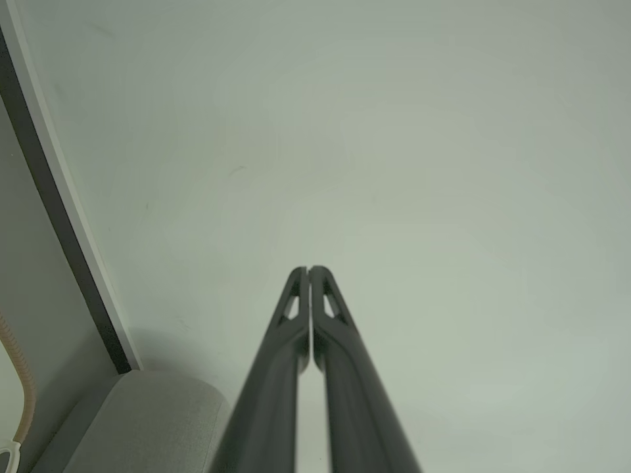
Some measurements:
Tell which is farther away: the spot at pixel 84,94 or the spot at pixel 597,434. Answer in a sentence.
Of the spot at pixel 84,94 and the spot at pixel 597,434, the one with the larger depth is the spot at pixel 597,434.
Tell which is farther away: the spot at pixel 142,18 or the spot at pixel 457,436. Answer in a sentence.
Of the spot at pixel 142,18 and the spot at pixel 457,436, the one with the larger depth is the spot at pixel 457,436.
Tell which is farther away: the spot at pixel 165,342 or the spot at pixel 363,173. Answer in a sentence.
Of the spot at pixel 165,342 and the spot at pixel 363,173, the one with the larger depth is the spot at pixel 165,342.
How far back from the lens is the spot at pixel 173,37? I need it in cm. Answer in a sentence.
The picture puts the spot at pixel 173,37 at a depth of 45.2 cm.
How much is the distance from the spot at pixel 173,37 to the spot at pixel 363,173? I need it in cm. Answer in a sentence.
The 3D distance between the spot at pixel 173,37 and the spot at pixel 363,173 comes to 34.8 cm.
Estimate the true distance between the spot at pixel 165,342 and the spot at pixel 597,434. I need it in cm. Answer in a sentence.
The Euclidean distance from the spot at pixel 165,342 to the spot at pixel 597,434 measures 122.8 cm.
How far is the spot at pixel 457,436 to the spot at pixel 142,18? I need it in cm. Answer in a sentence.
As the crow flies, the spot at pixel 457,436 to the spot at pixel 142,18 is 121.8 cm.
